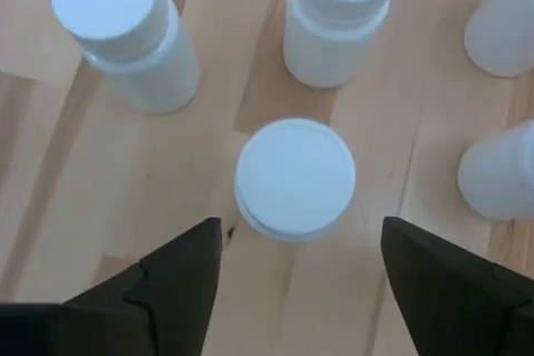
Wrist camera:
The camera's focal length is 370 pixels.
the round cap seen at (x=295, y=164) forward offset from fingertips along the approach axis = 0.6 centimeters
the bottle seen at (x=113, y=7) forward offset from fingertips along the approach axis = 3.3 centimeters
lateral correction for the bottle seen at (x=113, y=7) = Left
lateral gap from the fingertips to the round cap seen at (x=295, y=164) = Left 0.2 centimeters
